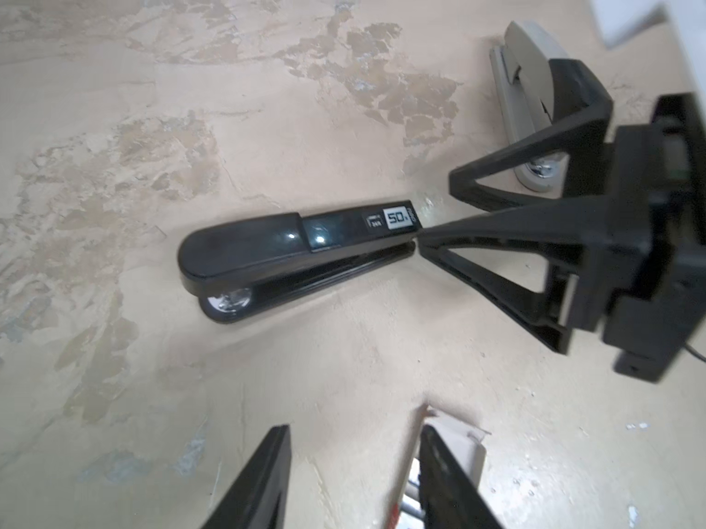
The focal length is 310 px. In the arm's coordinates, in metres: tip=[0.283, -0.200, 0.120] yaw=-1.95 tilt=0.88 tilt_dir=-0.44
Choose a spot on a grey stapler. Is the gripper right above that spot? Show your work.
Grey stapler: at (528, 95)
Going straight down, the gripper lands at: (334, 428)
Offset right in the image ≈ 0.169 m
Offset up in the image ≈ 0.247 m
Image right, in the arm's axes = (cos(yaw), sin(yaw)) = (cos(-1.95), sin(-1.95)) = (-0.370, -0.929)
Image up, in the arm's axes = (-sin(yaw), cos(yaw)) = (0.929, -0.370)
Move = offset right · image right + offset up · image up = 0.169 · (-0.370, -0.929) + 0.247 · (0.929, -0.370) = (0.167, -0.248) m
New position = tip + move = (0.283, -0.200) + (0.167, -0.248) = (0.450, -0.448) m
Distance to move = √(0.167² + (-0.248)²) = 0.299 m
Lined up (within 0.02 m)? 0.299 ≥ 0.02, so no
